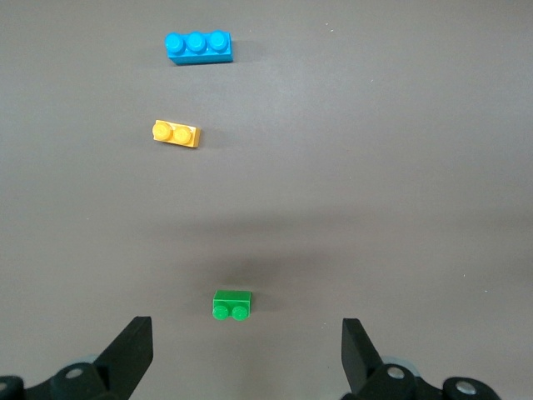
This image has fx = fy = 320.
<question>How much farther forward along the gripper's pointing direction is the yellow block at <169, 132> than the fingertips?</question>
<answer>13.0 inches</answer>
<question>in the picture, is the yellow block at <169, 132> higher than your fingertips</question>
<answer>yes</answer>
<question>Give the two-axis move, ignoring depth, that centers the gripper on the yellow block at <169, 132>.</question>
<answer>left 5.5 inches, up 5.5 inches</answer>
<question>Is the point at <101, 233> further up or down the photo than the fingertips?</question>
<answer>up</answer>
